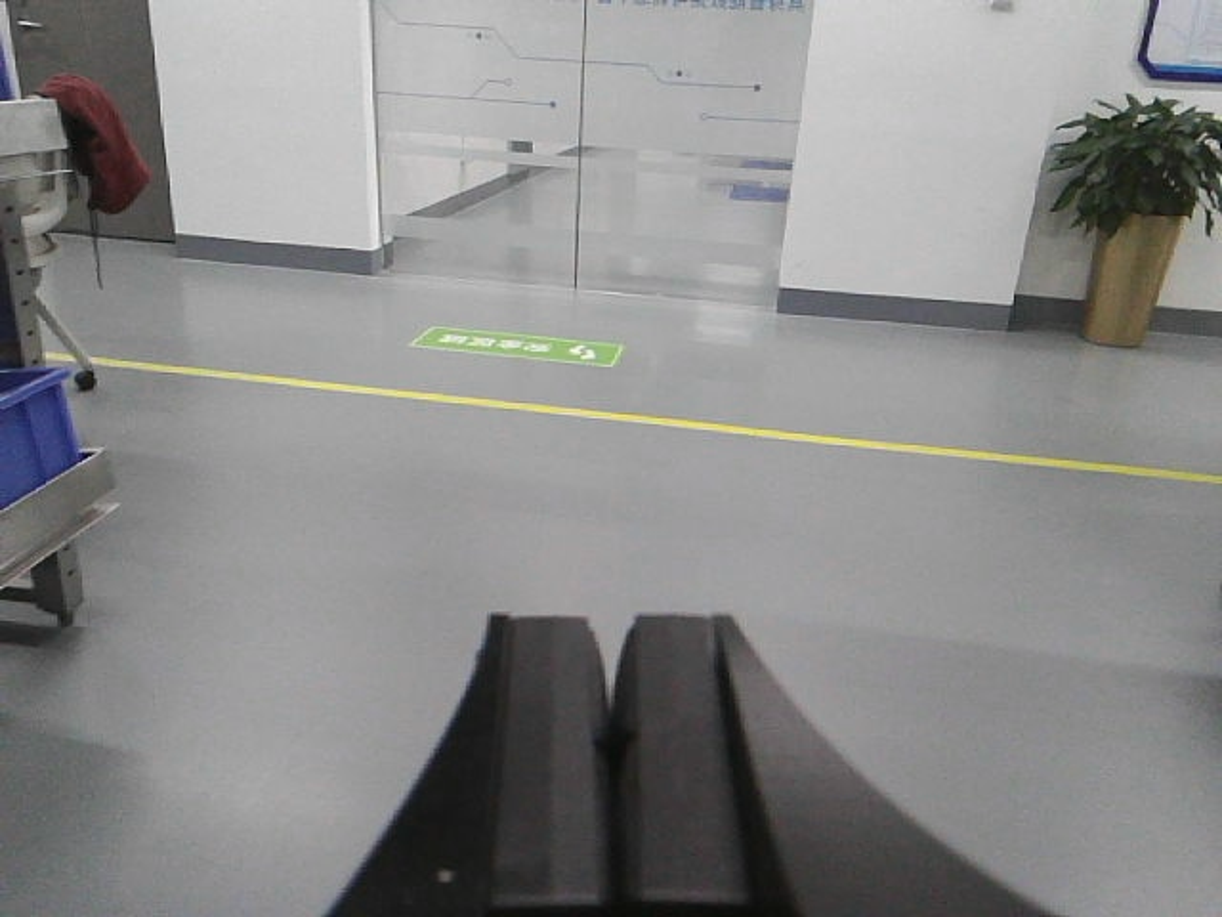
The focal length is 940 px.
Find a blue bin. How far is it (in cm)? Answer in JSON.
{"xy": [41, 447], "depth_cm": 143.8}
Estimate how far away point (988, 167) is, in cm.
377.3
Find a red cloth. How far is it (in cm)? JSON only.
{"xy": [107, 157], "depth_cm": 244.2}
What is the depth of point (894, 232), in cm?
391.8
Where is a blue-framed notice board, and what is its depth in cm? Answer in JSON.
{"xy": [1180, 42], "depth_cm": 371.3}
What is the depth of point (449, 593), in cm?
187.9
